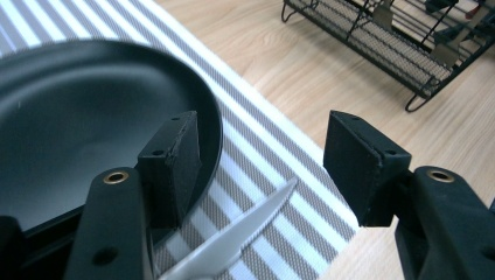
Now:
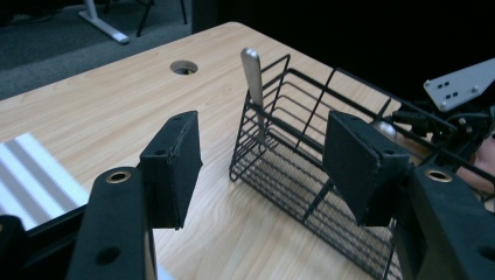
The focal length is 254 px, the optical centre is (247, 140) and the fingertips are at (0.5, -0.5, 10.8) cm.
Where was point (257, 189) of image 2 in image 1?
[310, 17]
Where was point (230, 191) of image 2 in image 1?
[280, 28]
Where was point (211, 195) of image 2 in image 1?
[263, 27]
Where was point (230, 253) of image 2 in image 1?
[276, 63]
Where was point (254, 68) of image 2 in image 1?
out of view
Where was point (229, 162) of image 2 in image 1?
[280, 9]
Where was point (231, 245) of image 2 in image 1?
[278, 58]
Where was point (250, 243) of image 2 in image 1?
[295, 60]
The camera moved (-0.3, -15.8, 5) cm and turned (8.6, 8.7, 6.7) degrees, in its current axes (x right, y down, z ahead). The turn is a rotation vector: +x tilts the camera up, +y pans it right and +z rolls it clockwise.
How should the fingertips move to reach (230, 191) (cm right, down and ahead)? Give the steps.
In image 1: (280, 28)
Lens distortion: small
Without the rotation = (280, 28) rotated by (-8.6, -8.7, -6.7) degrees = (230, 71)
Disparity in y = 71 - 191 = -120 px
Pixels from centre = 71 - 140 = -69 px
Depth = (focal length * move down - pixels from centre * move ahead) / disparity = (254 * (-15.8) - (-69) * 5) / (-120) = (-4013.2 - (-345)) / (-120) = -3668.2 / (-120) = 30.6 cm
Right of the camera = (x - centre x) * depth / focal length = (230 - 247) * 30.6 / 254 = -2.0 cm
Down from the camera = (y - centre y) * depth / focal length = (191 - 140) * 30.6 / 254 = 6.1 cm
From the fingertips = (right, down, depth) - fingertips = (-2.0, 6.1, 30.6) - (0.5, -0.5, 10.8) = (-2.5, 6.6, 19.8) cm
If I closed now, would that point be between the fingertips? no
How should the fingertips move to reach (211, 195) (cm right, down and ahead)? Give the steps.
In image 1: (263, 27)
Lens distortion: small
Without the rotation = (263, 27) rotated by (-8.6, -8.7, -6.7) degrees = (214, 71)
Disparity in y = 71 - 195 = -124 px
Pixels from centre = 71 - 140 = -69 px
Depth = (focal length * move down - pixels from centre * move ahead) / disparity = (254 * (-15.8) - (-69) * 5) / (-124) = (-4013.2 - (-345)) / (-124) = -3668.2 / (-124) = 29.6 cm
Right of the camera = (x - centre x) * depth / focal length = (211 - 247) * 29.6 / 254 = -4.2 cm
Down from the camera = (y - centre y) * depth / focal length = (195 - 140) * 29.6 / 254 = 6.4 cm
From the fingertips = (right, down, depth) - fingertips = (-4.2, 6.4, 29.6) - (0.5, -0.5, 10.8) = (-4.7, 6.9, 18.8) cm
If I closed now, would that point be between the fingertips? no
